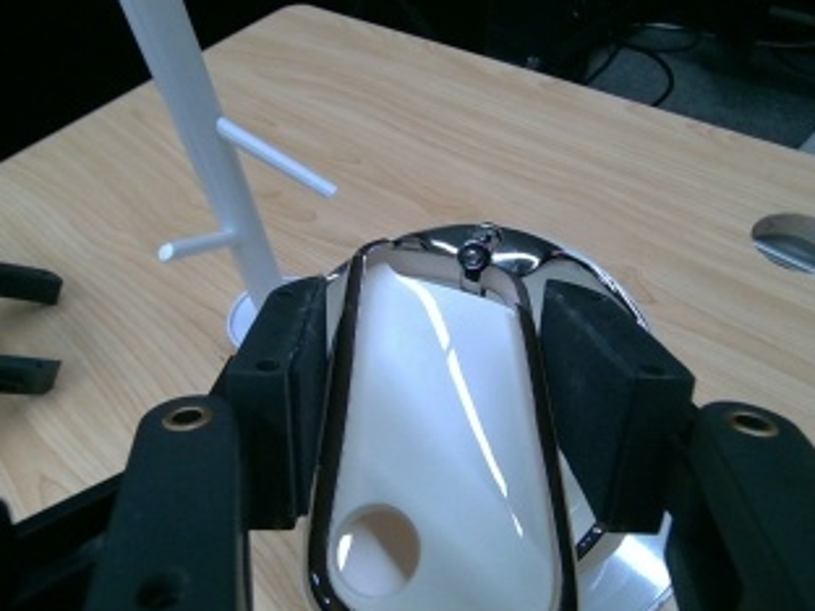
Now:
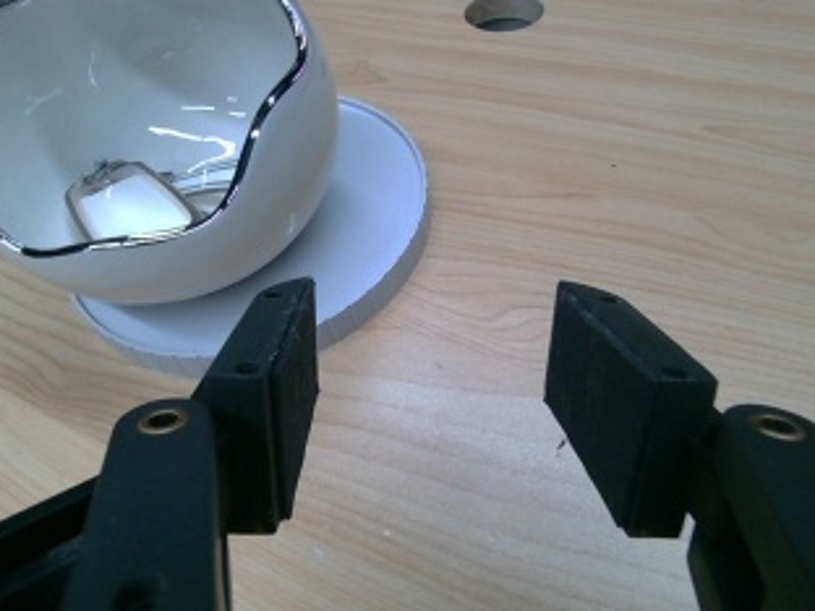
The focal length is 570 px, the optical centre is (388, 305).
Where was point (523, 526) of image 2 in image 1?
out of view
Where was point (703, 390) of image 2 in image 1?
on the gripper
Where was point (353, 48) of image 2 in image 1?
[622, 247]
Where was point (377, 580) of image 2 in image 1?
out of view
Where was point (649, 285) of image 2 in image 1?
out of view
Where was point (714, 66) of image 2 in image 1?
out of view
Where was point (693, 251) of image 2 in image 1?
out of view
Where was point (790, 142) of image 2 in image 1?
out of view
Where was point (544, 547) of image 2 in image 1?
out of view
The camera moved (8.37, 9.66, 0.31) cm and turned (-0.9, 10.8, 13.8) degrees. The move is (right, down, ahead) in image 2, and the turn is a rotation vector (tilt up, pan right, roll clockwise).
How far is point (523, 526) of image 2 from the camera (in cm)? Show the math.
Match in image 1: out of view, so can't triangulate
Depth ≈ 17.7 cm
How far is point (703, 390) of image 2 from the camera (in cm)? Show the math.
Match in image 1: it moves with the camera, so can't triangulate
Depth ≈ 7.3 cm
